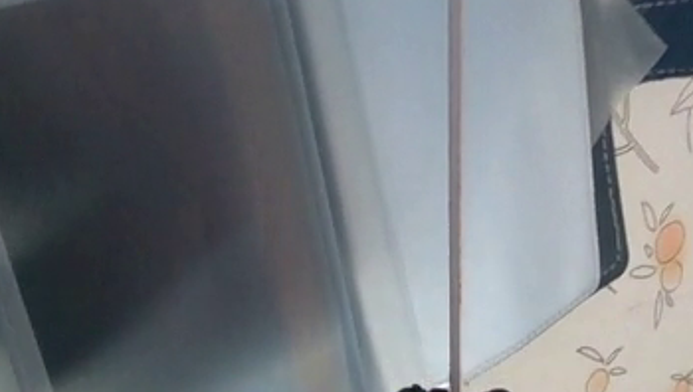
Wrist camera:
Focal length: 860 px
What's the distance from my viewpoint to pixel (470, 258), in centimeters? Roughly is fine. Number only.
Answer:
17
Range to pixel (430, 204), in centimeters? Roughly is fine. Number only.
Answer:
16
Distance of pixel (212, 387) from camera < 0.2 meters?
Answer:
yes
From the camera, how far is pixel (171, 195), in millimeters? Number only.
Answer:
136
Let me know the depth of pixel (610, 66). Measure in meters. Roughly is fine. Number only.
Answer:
0.18
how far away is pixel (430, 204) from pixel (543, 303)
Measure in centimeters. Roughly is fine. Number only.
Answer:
4
